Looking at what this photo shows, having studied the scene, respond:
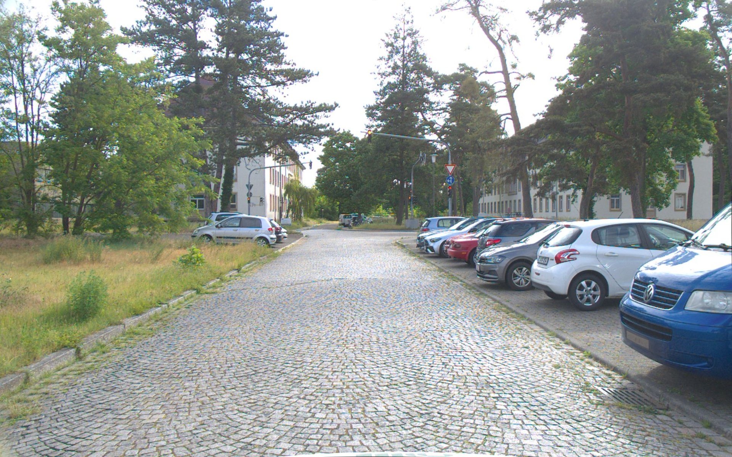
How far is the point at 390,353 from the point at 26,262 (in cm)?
1530

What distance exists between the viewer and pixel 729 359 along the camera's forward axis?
504cm

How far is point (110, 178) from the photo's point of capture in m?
24.6

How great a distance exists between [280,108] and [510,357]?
4694 centimetres

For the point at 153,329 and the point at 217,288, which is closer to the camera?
the point at 153,329

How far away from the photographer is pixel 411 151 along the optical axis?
67041 mm

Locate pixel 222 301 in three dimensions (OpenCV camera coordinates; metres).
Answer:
(-2.75, 1.35, 11.35)

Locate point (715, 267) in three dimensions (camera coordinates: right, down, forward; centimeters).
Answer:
(302, 35, 541)

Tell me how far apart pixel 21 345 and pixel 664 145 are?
131ft

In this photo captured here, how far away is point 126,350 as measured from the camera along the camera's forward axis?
747cm

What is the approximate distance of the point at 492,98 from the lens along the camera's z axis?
44964 mm

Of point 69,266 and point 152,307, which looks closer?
point 152,307

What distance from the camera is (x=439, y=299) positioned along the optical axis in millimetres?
11609

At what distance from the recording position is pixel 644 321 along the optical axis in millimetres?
5994

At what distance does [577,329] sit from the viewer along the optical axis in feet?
28.7

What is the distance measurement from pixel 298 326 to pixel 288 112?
139 ft

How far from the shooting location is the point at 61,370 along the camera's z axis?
260 inches

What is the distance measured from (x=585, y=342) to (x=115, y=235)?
21809 millimetres

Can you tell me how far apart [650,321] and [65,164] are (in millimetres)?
25477

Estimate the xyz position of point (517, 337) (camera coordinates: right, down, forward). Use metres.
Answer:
(1.90, 1.41, 8.04)

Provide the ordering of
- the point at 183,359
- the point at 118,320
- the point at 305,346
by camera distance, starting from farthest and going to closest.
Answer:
the point at 118,320
the point at 305,346
the point at 183,359

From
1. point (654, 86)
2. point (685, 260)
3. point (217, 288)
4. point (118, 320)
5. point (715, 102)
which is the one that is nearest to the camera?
point (685, 260)

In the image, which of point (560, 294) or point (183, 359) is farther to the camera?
point (560, 294)
